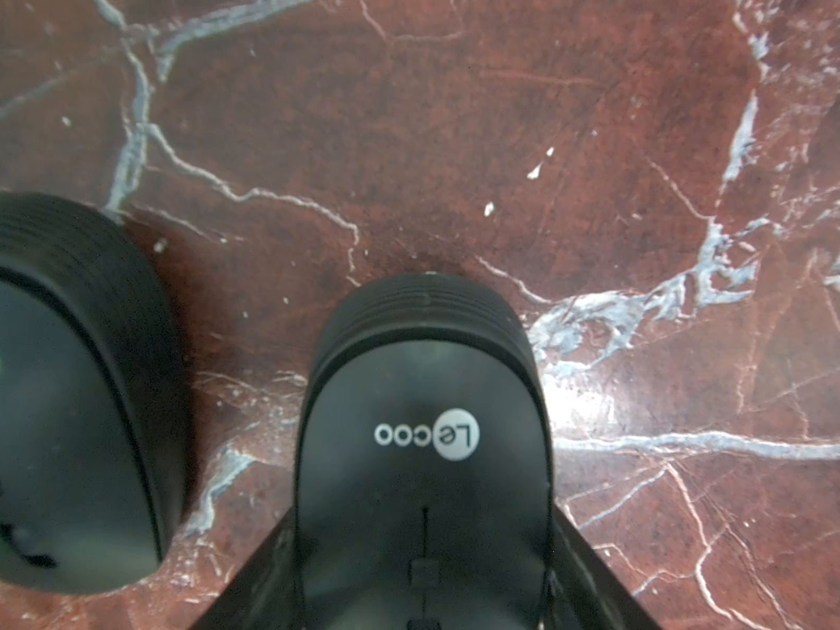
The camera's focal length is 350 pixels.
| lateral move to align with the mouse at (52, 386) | 7.6 centimetres left |
